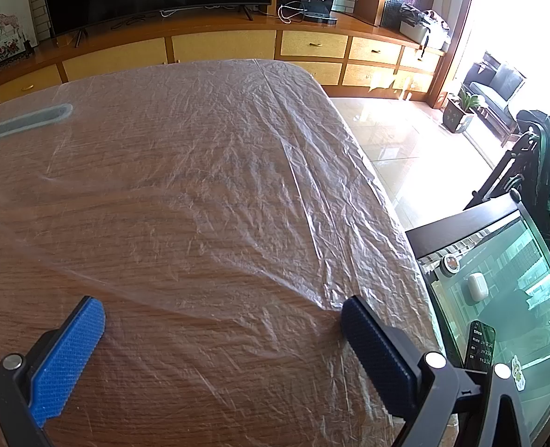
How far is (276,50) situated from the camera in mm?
1352

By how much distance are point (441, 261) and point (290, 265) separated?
1.491ft

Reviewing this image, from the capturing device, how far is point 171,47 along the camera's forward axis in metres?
1.15

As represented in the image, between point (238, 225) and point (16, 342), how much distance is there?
0.13 metres

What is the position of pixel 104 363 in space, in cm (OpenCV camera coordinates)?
(-6.7, 5.8, 9.1)

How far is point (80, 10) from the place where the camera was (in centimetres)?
90.9

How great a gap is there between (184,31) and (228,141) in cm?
133.0

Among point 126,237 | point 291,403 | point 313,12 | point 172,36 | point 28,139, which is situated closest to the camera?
point 291,403

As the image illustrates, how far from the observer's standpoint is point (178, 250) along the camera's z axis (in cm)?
12.7

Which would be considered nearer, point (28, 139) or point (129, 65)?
point (28, 139)

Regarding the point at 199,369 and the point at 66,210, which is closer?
the point at 199,369

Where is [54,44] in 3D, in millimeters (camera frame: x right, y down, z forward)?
(-1184, -1041, 1016)

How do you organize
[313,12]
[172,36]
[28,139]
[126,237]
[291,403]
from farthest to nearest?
[313,12], [172,36], [28,139], [126,237], [291,403]

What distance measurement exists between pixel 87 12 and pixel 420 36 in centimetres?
203.6

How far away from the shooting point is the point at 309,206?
15.3 centimetres

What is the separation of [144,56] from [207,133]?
1.35 metres

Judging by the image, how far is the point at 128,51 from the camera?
1069mm

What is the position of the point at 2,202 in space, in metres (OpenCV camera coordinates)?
(-0.176, -0.015, 0.124)

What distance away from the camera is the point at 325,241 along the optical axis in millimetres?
142

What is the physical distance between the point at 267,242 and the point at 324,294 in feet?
0.12

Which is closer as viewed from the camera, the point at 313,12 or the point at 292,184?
the point at 292,184

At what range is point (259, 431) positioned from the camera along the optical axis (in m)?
0.09

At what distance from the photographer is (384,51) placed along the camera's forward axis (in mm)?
1536
